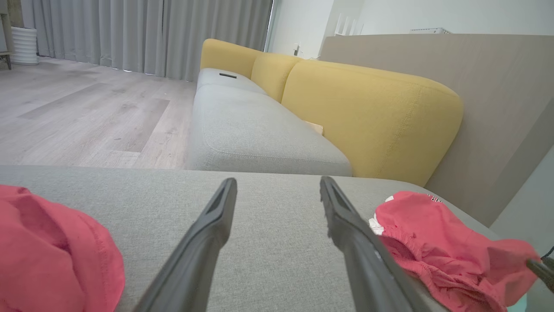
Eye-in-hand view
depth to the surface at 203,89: 1.306 m
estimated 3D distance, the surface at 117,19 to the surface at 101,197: 3.647 m
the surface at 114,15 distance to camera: 2.657 m
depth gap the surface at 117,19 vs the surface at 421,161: 1.922 m
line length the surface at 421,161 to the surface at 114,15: 3.818 m
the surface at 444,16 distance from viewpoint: 1.106 m
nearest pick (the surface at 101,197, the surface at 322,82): the surface at 101,197
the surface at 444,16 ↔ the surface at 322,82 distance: 0.771 m
